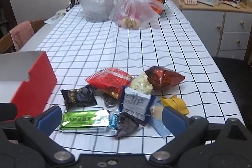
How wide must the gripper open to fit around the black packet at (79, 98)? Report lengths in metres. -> 0.043 metres
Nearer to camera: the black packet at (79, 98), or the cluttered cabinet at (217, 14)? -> the black packet
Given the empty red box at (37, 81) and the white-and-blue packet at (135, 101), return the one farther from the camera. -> the empty red box
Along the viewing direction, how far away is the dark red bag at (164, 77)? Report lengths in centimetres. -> 36.0 centimetres
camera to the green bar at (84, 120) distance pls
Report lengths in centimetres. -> 33.7 centimetres
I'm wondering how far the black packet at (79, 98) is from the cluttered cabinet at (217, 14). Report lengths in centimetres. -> 88.7 centimetres
